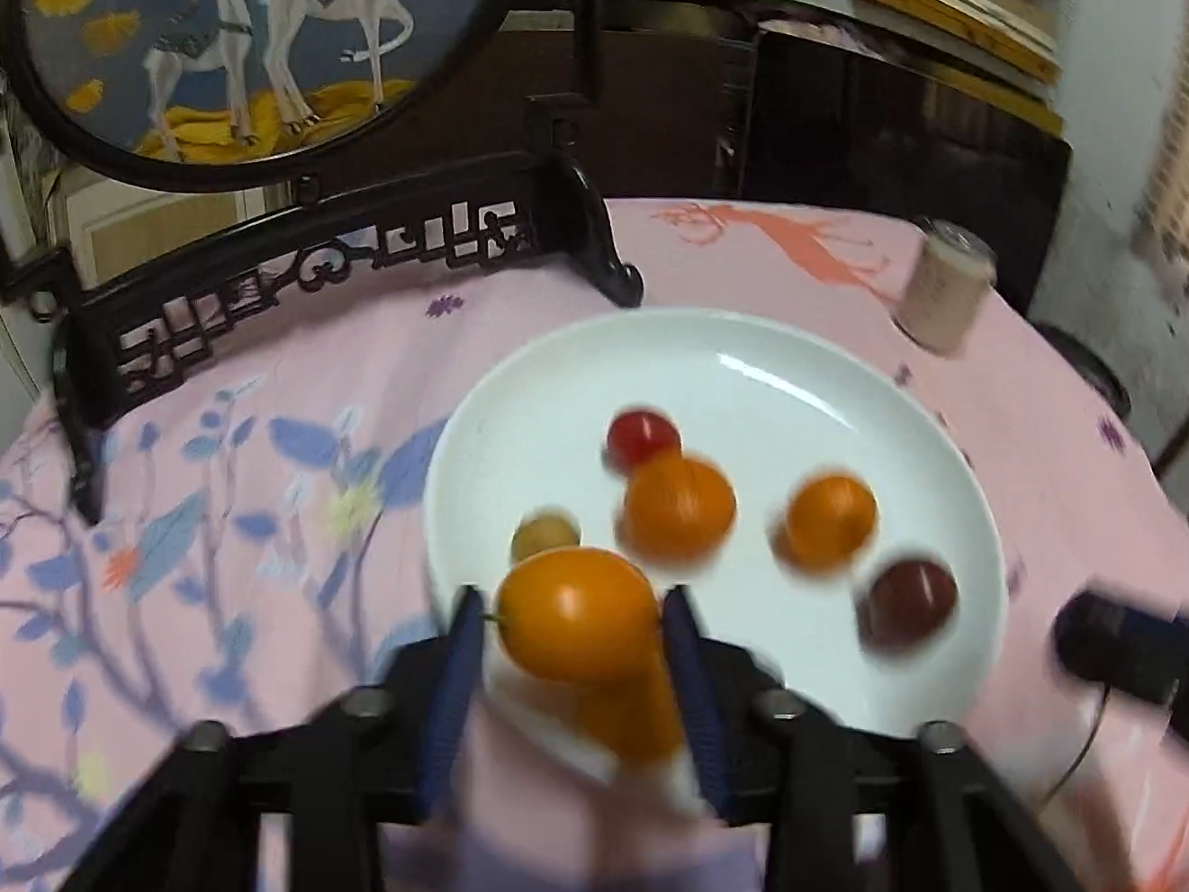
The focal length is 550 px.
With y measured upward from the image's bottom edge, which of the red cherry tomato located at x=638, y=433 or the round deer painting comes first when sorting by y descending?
the round deer painting
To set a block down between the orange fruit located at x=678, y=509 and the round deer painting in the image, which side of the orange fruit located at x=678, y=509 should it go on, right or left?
left
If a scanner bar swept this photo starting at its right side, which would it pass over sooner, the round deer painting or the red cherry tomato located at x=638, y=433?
the red cherry tomato
